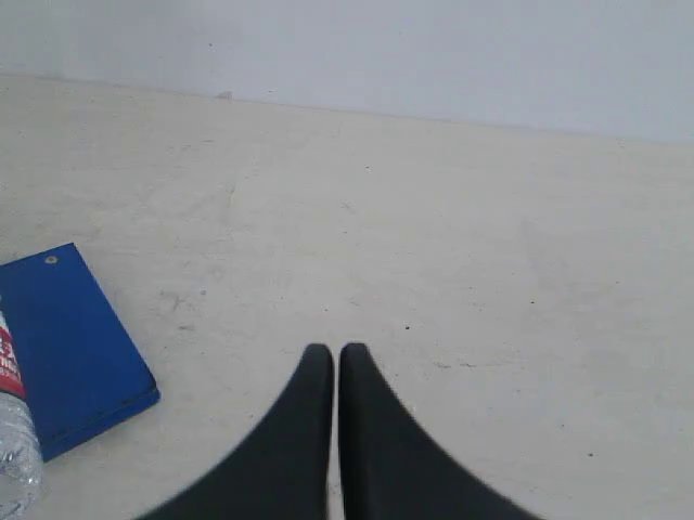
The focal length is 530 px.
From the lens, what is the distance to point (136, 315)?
1.193ft

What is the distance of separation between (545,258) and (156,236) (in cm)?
31.8

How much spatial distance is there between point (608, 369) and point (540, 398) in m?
0.056

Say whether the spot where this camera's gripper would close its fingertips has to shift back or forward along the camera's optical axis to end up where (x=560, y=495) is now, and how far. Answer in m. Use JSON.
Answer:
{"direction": "forward", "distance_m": 0.155}

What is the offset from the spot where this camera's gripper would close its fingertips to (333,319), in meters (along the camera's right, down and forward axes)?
(-0.008, 0.024, 0.250)

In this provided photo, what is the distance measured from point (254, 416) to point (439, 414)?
0.349 feet

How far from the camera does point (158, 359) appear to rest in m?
0.334

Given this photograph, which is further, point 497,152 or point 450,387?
point 497,152

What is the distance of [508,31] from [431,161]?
0.552ft

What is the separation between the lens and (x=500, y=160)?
577 millimetres

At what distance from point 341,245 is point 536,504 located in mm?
233

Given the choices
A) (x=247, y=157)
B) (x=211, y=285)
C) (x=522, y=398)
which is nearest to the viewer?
(x=522, y=398)

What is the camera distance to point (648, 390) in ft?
1.092

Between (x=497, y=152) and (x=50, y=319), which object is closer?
(x=50, y=319)

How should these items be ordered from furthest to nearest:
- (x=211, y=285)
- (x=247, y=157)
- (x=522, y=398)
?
(x=247, y=157) > (x=211, y=285) > (x=522, y=398)

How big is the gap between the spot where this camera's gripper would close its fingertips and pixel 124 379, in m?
0.225

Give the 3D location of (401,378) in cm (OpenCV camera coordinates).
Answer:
(3.5, 8.7, 33.1)

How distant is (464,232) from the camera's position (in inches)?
18.25

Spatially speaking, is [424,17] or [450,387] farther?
[424,17]

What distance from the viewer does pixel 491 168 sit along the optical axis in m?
0.562

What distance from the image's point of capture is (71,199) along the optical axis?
47.4cm

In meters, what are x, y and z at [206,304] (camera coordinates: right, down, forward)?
(-0.097, 0.047, 0.376)

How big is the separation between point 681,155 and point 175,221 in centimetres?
55.2

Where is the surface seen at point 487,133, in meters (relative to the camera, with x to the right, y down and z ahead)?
(0.167, -0.123, 0.633)

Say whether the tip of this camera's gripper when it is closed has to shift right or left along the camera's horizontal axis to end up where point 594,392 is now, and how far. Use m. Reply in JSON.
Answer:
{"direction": "right", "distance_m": 0.153}

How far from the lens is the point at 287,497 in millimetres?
63

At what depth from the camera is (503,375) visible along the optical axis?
0.337m
